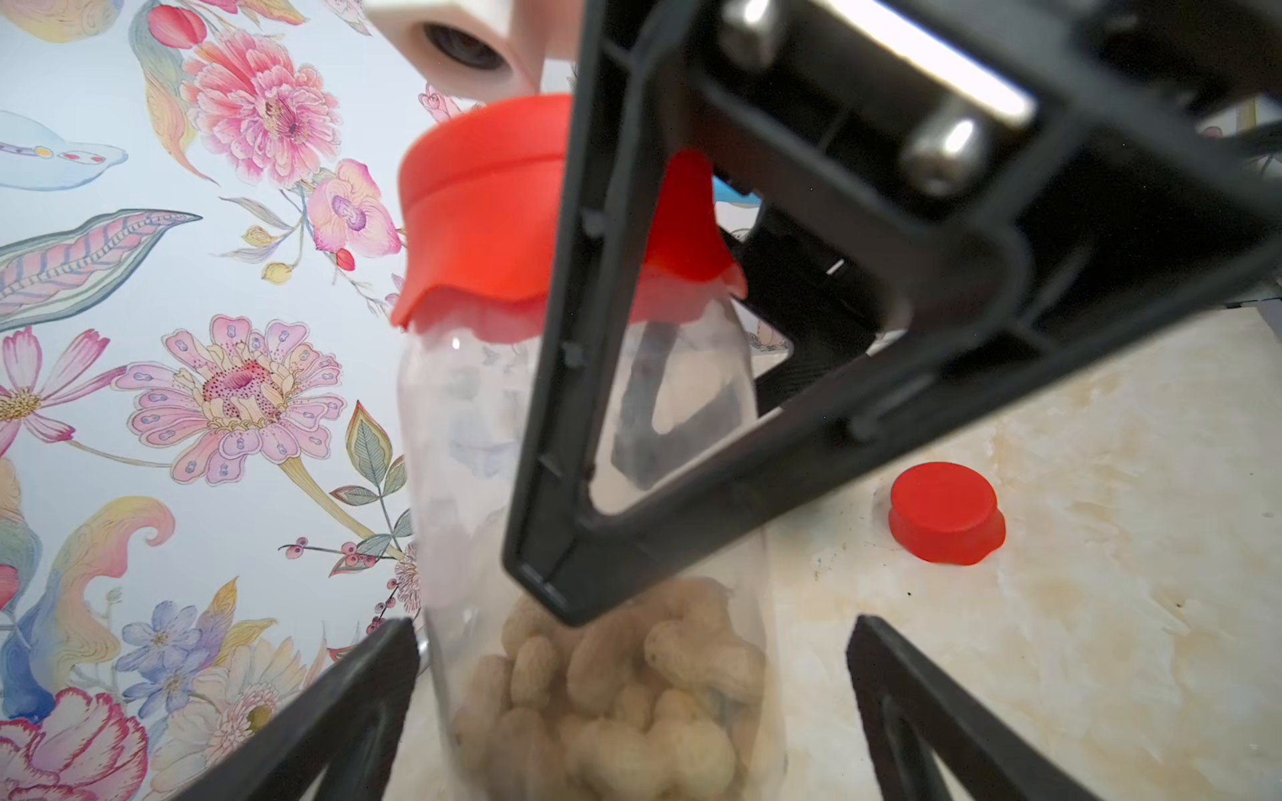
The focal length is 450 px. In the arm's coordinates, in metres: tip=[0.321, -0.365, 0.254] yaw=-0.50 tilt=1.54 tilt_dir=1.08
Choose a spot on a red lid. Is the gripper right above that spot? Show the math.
Red lid: at (945, 518)
Spot straight below the gripper: (635, 644)
Error right in the picture: about 0.145 m
Error up in the picture: about 0.176 m
Picture right, in the arm's axes = (cos(yaw), sin(yaw)) = (cos(-0.50), sin(-0.50)) = (0.878, -0.479)
Picture up, in the arm's axes = (-sin(yaw), cos(yaw)) = (0.479, 0.878)
Move = error right * picture right + error up * picture up = 0.145 * (0.878, -0.479) + 0.176 * (0.479, 0.878) = (0.212, 0.085) m
Goal = tip + move = (0.321, -0.365) + (0.212, 0.085) = (0.533, -0.280) m
Length of the move = sqrt(0.212^2 + 0.085^2) = 0.228 m
Lined up (within 0.02 m)? 0.228 >= 0.02, so no
